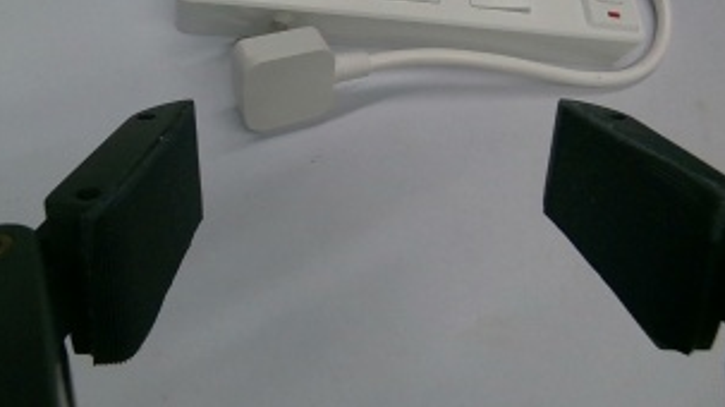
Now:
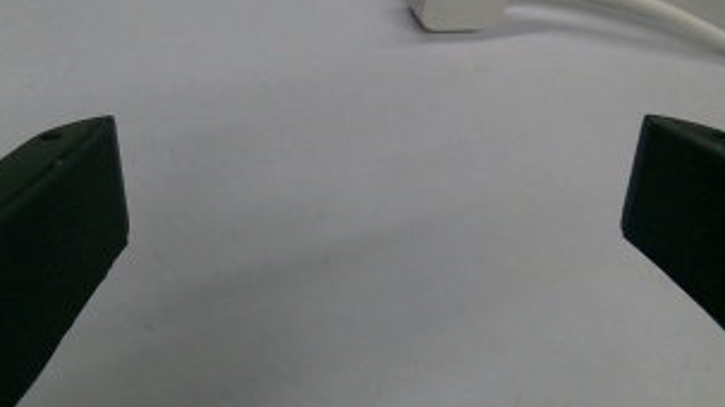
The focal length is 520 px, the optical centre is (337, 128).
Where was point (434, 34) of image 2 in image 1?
[265, 132]
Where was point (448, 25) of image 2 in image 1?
[276, 123]
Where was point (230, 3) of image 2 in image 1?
[54, 141]
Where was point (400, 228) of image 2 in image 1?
[237, 348]
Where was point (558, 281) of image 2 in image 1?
[390, 366]
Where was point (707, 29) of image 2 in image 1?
[544, 72]
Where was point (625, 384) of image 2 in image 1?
out of view
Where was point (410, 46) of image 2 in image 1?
[243, 149]
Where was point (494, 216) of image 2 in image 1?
[328, 315]
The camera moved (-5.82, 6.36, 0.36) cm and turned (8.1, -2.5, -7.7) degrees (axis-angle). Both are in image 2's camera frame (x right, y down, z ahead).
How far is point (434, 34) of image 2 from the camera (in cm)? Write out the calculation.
In image 1: (265, 132)
Lens distortion: small
Corrected for the turn = (265, 132) rotated by (-8.1, 2.5, 7.7) degrees = (283, 197)
Disparity in y = 197 - 34 = 163 px
Pixels from centre = 197 - 128 = 69 px
Depth = (focal length × move down - pixels from centre × move ahead) / disparity = (520 × 6.36 - 69 × 0.36) / 163 = (3307.2 - 24.84) / 163 = 3282.36 / 163 = 20.1 cm
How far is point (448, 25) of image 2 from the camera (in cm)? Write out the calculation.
In image 1: (276, 123)
Lens distortion: small
Corrected for the turn = (276, 123) rotated by (-8.1, 2.5, 7.7) degrees = (295, 190)
Disparity in y = 190 - 25 = 165 px
Pixels from centre = 190 - 128 = 62 px
Depth = (focal length × move down - pixels from centre × move ahead) / disparity = (520 × 6.36 - 62 × 0.36) / 165 = (3307.2 - 22.32) / 165 = 3284.88 / 165 = 19.9 cm
